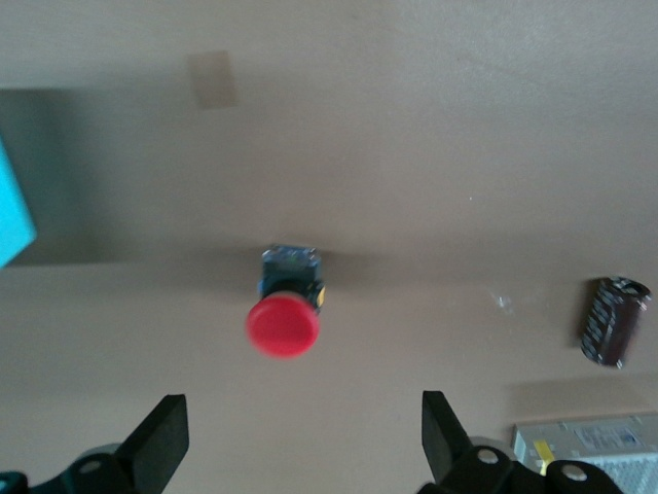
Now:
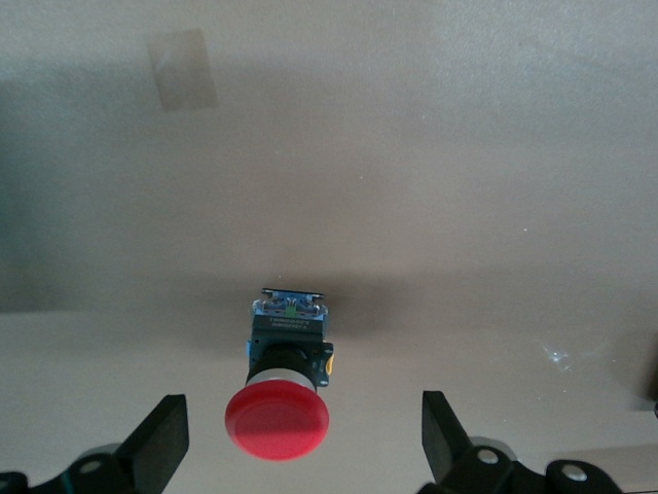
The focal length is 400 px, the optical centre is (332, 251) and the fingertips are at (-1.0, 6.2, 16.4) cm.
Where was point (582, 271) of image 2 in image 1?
[518, 231]
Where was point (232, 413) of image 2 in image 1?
[251, 317]
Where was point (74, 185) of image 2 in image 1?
[130, 164]
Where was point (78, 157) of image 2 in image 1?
[134, 143]
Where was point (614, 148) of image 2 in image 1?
[533, 135]
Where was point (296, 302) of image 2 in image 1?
[296, 254]
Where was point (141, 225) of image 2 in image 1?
[177, 195]
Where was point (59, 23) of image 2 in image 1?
[123, 47]
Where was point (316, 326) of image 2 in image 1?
[310, 270]
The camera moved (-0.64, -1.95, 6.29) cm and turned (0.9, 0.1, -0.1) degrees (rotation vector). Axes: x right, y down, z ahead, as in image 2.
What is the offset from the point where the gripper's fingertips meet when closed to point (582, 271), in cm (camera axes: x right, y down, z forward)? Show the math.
Match in image 1: (518, 231)
Lens distortion: small
Corrected for the turn = (518, 231) rotated by (-0.9, -0.1, 0.1) degrees = (517, 238)
Shift in x = 517 - 582 = -65 px
Pixels from centre = 517 - 332 = 185 px
Depth = (focal length * move right - pixels from centre * move ahead) / shift = (400 * (-0.64) - 185 * 6.29) / (-65) = (-256 - 1163.65) / (-65) = -1419.65 / (-65) = 21.8 cm
Right of the camera ~ 13.8 cm
Down from the camera ~ 1.1 cm
Offset = (right, down, depth) - fingertips = (13.8, 1.1, 21.8) - (-1.0, 6.2, 16.4) = (14.8, -5.1, 5.4) cm
Between the fingers? no
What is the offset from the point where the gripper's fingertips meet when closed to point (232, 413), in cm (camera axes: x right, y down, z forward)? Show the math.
Match in image 1: (251, 317)
Lens distortion: small
Corrected for the turn = (251, 317) rotated by (-0.9, -0.1, 0.1) degrees = (250, 323)
Shift in y = 323 - 413 = -90 px
Pixels from centre = 323 - 251 = 72 px
Depth = (focal length * move down - pixels from centre * move ahead) / shift = (400 * (-1.95) - 72 * 6.29) / (-90) = (-780 - 452.88) / (-90) = -1232.88 / (-90) = 13.7 cm
Right of the camera = (x - centre x) * depth / focal length = (232 - 332) * 13.7 / 400 = -3.4 cm
Down from the camera = (y - centre y) * depth / focal length = (413 - 251) * 13.7 / 400 = 5.5 cm
Offset = (right, down, depth) - fingertips = (-3.4, 5.5, 13.7) - (-1.0, 6.2, 16.4) = (-2.4, -0.7, -2.7) cm
Between the fingers? maybe
